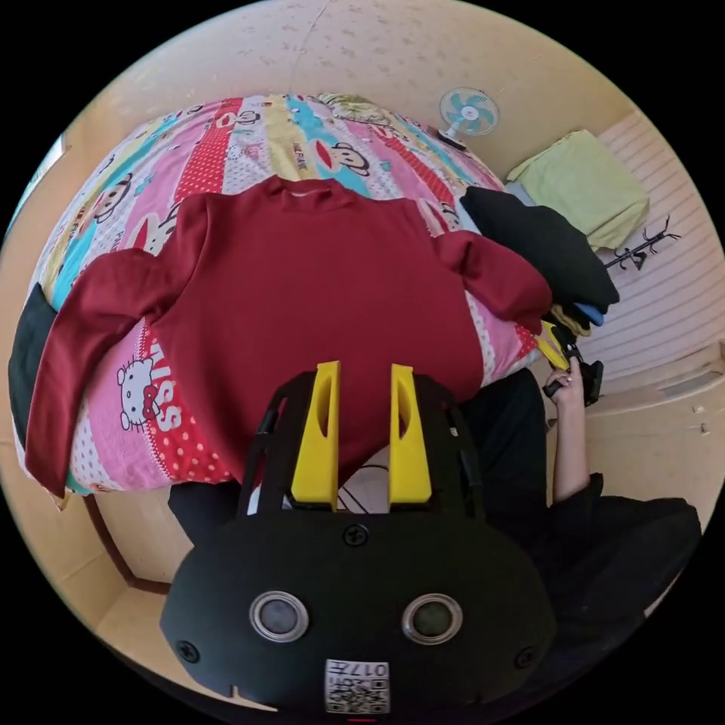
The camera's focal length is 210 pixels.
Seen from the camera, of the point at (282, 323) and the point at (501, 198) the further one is the point at (501, 198).
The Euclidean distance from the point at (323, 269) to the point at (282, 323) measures 11.0 centimeters.
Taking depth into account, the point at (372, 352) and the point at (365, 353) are 1.1 centimeters apart.
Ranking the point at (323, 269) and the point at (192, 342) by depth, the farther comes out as the point at (323, 269).
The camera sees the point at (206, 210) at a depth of 22.9 centimeters.
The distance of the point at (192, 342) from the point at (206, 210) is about 23.6 centimeters.
